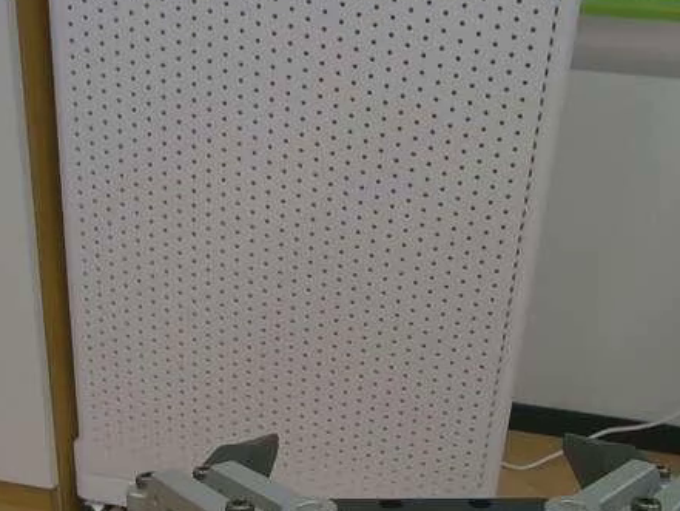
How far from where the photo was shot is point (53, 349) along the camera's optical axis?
778 millimetres

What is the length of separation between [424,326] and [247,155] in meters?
0.268

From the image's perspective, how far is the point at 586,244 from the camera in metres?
1.079

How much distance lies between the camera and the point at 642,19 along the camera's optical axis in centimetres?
98.1

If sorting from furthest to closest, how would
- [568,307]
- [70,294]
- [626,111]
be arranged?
[568,307]
[626,111]
[70,294]

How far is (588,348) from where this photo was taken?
1.120 metres

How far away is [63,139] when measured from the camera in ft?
2.346

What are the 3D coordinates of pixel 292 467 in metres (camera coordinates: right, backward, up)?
(-0.060, -0.748, -0.265)

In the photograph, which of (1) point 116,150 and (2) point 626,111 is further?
(2) point 626,111

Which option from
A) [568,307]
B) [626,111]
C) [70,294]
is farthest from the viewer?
[568,307]

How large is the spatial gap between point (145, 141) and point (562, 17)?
1.476 ft

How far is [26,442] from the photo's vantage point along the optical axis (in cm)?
80.9

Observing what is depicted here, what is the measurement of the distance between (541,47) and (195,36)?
0.350 metres

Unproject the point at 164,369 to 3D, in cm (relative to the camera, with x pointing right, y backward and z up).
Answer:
(-21.6, -75.7, -14.2)

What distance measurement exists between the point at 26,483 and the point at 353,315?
51.5cm

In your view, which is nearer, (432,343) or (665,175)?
(432,343)

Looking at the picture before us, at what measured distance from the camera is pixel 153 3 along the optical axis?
0.659 meters

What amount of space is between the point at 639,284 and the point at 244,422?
2.485 feet

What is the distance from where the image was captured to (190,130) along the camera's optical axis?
26.79 inches

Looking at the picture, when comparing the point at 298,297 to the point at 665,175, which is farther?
the point at 665,175

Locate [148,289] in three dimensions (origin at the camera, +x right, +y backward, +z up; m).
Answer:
(-0.225, -0.736, -0.042)

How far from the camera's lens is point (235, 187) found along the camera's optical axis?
2.246 ft

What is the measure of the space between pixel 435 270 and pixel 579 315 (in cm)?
58.1
